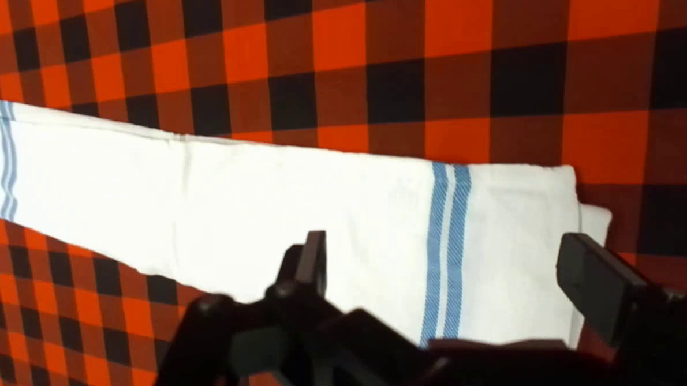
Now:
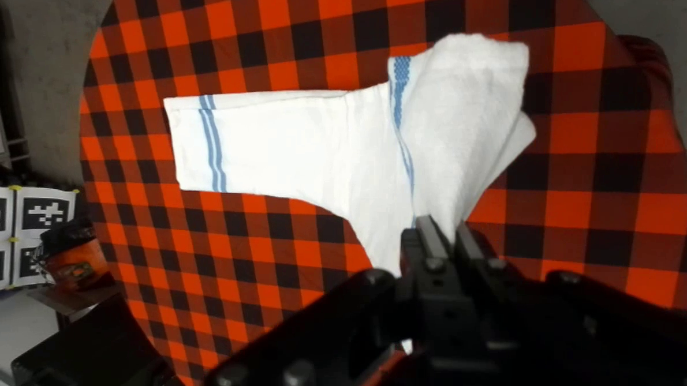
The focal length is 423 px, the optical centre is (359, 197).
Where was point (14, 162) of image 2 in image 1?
out of view
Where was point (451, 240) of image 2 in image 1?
on the gripper
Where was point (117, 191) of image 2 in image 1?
out of view
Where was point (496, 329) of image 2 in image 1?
on the gripper
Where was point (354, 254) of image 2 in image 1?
hidden
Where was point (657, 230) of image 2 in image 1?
out of view
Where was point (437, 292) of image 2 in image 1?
on the gripper
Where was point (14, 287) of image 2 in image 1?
out of view
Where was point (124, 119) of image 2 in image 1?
out of view
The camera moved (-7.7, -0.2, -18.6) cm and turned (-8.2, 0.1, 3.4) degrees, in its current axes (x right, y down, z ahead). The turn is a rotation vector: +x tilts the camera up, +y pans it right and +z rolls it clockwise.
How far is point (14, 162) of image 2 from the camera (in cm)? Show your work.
In image 1: out of view, so can't triangulate
Estimated depth ≈ 201.1 cm
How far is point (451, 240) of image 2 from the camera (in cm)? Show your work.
In image 1: it moves with the camera, so can't triangulate
Estimated depth ≈ 15.3 cm
